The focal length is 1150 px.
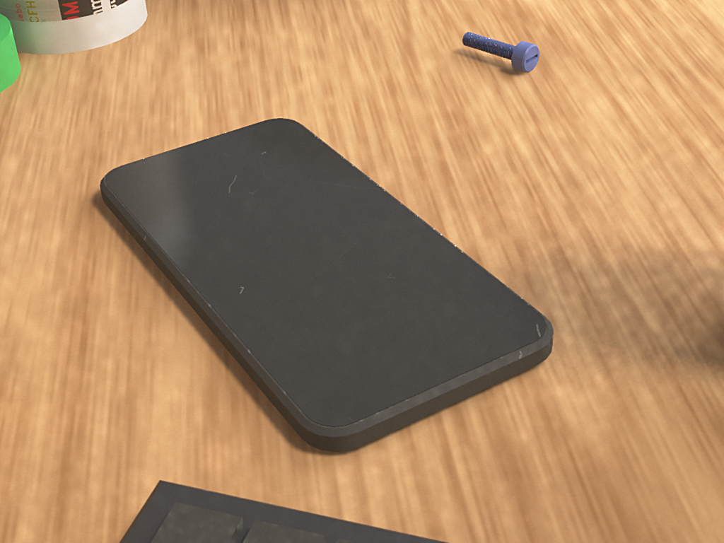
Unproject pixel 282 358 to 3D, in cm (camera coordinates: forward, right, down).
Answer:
(30.6, -2.1, 2.3)

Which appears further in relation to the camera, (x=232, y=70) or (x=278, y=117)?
(x=232, y=70)

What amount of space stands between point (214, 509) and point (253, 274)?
98 millimetres

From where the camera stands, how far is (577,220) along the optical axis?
0.369 meters

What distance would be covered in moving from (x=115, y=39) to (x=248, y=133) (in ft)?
0.415

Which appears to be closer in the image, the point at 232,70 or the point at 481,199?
the point at 481,199

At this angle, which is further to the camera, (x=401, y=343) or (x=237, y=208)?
(x=237, y=208)

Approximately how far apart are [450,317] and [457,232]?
5.6 centimetres

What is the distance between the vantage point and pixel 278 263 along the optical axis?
0.343 meters

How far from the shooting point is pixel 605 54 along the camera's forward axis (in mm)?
469

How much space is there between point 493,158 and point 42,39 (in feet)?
0.696

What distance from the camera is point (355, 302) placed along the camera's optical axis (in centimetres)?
32.5

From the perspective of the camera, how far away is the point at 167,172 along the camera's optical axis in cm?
39.1

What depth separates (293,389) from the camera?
296mm

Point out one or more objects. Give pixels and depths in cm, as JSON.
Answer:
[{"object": "phone", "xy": [323, 282], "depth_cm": 33.4}]

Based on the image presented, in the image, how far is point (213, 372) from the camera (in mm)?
316

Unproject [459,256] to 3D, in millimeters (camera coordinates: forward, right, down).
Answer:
(341, 29, -5)

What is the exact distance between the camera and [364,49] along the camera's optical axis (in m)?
0.485
